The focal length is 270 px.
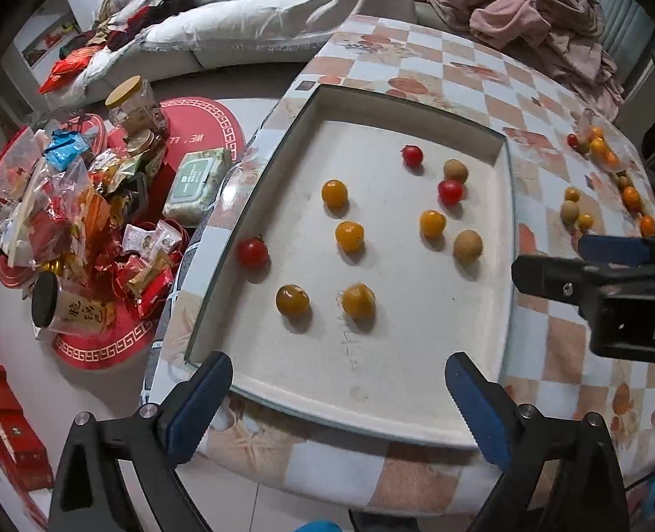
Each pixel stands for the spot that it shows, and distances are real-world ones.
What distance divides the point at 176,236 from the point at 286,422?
1.165 feet

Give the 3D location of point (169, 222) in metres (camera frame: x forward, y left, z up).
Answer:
(0.401, 0.270, 0.076)

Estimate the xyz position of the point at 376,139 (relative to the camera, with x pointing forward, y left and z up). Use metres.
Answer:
(0.252, -0.049, 0.130)

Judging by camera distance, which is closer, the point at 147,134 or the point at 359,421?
the point at 359,421

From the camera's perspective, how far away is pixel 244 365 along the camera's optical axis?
183 mm

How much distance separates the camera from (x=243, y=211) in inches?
7.43

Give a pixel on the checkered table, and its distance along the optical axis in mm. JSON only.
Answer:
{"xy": [545, 337], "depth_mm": 181}

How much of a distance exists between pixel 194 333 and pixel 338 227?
0.420 ft

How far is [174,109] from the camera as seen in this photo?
59.6 cm

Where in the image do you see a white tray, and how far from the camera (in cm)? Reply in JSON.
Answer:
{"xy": [415, 411], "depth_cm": 16.6}

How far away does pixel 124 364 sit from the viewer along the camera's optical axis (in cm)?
37.6

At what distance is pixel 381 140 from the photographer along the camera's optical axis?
0.825ft

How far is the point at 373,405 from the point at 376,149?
227 millimetres

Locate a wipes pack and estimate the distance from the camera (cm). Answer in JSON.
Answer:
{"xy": [195, 183], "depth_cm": 40.9}

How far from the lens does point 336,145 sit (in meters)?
0.250

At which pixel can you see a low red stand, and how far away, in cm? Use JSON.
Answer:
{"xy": [116, 346], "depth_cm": 38.6}

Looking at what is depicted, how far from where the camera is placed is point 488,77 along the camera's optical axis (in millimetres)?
313

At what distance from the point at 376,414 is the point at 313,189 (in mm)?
189

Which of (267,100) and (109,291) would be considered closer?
(109,291)

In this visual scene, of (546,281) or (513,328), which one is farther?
(513,328)

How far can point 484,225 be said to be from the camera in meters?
0.215
